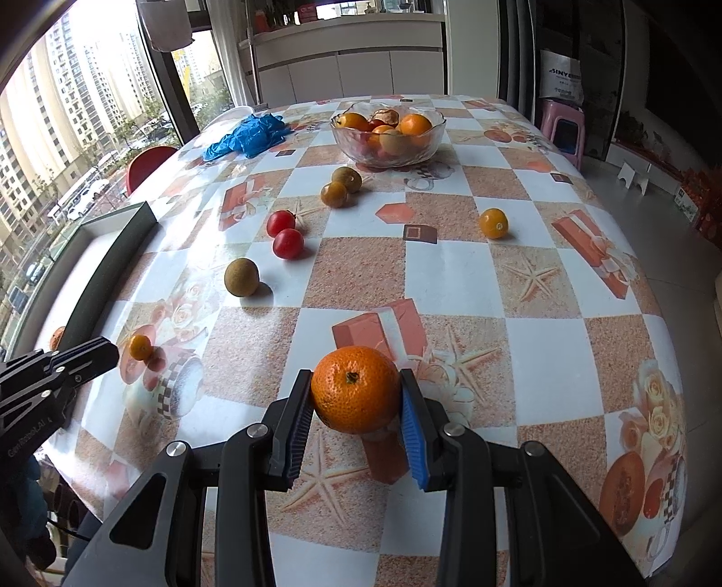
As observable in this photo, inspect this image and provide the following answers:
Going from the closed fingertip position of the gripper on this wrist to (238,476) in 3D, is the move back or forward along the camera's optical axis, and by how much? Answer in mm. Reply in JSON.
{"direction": "back", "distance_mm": 73}

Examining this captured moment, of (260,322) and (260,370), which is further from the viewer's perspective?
(260,322)

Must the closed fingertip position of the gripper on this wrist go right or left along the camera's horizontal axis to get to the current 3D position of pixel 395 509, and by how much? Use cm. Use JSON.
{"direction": "right", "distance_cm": 1.8}

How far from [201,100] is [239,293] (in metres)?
1.859

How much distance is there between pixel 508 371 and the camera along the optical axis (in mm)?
133

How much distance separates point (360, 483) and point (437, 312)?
0.105m

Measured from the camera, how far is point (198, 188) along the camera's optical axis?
1.043 feet

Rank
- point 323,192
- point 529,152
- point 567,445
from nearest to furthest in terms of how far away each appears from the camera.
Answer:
point 567,445 < point 323,192 < point 529,152

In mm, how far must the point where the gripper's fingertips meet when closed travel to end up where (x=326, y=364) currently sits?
29

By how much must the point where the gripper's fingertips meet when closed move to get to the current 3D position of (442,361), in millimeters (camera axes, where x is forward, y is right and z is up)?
(14, 47, 8)

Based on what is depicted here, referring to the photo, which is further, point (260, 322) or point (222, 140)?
point (222, 140)

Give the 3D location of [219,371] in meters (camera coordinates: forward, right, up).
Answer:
(0.155, -0.084, -0.040)

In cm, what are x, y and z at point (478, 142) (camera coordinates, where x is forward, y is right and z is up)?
(29.5, 16.5, 22.0)

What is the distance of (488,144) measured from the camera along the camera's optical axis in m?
0.290

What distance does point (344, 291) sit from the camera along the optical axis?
0.583 feet

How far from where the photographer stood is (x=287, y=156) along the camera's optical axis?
0.321 meters

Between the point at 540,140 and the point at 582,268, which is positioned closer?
the point at 582,268

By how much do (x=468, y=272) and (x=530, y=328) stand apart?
0.056 m

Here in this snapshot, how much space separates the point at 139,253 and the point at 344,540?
1.140 feet

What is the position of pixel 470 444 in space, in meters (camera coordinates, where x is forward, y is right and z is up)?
(0.068, 0.033, -0.039)

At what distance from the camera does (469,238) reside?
0.193 m

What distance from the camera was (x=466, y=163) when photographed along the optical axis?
0.262 m

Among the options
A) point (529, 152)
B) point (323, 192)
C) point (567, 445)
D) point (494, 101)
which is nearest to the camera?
point (567, 445)

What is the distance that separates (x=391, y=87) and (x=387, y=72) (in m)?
0.096

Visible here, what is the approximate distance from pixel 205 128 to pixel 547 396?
160.0 cm

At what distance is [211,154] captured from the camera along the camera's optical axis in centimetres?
37.9

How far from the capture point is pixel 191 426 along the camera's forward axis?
135 millimetres
